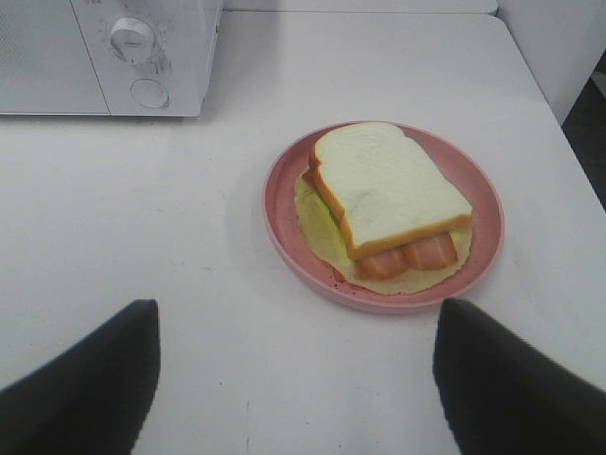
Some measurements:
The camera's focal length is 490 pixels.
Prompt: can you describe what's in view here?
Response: a sandwich with a slice of white bread on top sits on a round pink plate on a white surface. part of a grey panel with a round dial shows at the top left, and two dark, blurry gripper fingers poke in from the bottom.

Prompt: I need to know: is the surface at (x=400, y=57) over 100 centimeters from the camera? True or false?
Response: false

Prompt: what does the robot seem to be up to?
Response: it looks like it's putting together a sandwich on a plate, or getting ready to handle it.

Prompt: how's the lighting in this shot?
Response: bright and even

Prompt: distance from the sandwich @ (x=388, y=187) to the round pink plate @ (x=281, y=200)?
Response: 10.1 centimeters

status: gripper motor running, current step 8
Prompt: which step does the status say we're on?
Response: the status says it's on step 8.

